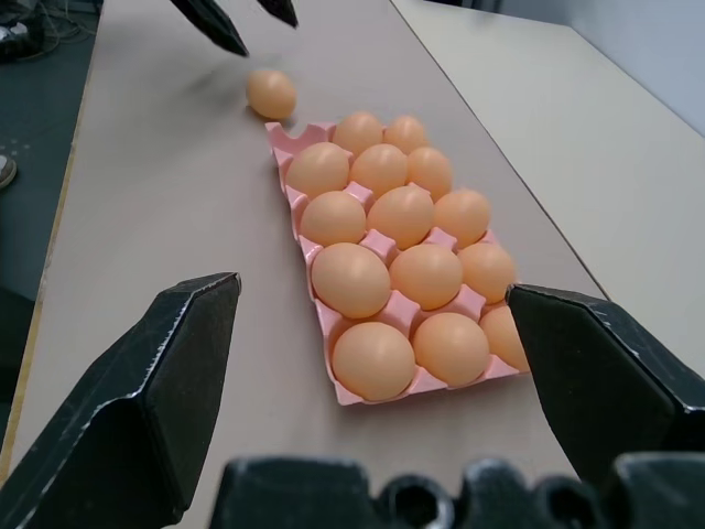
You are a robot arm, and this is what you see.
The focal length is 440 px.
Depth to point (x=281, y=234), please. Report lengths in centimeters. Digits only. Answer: 30.1
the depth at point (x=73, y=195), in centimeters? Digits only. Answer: 27.9
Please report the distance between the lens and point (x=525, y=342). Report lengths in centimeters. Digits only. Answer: 9.5
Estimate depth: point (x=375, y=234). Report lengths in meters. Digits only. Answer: 0.270
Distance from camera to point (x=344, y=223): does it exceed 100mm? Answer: Yes
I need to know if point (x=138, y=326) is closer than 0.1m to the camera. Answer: Yes
